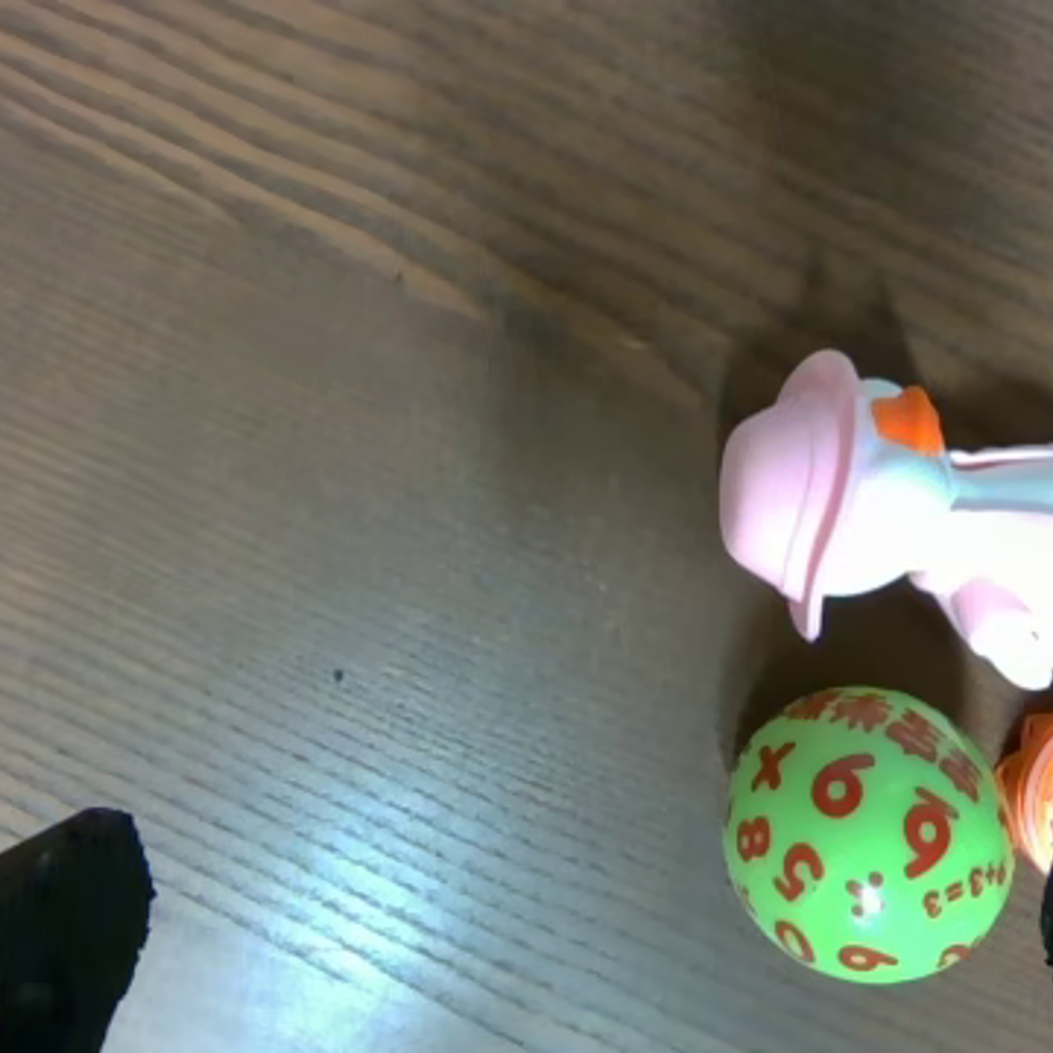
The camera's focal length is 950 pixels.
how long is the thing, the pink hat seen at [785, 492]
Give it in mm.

56 mm

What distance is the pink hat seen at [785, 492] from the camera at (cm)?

21.9 cm

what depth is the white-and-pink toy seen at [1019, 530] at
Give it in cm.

21.6 cm

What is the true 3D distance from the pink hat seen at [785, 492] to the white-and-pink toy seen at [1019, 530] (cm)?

5.4 cm

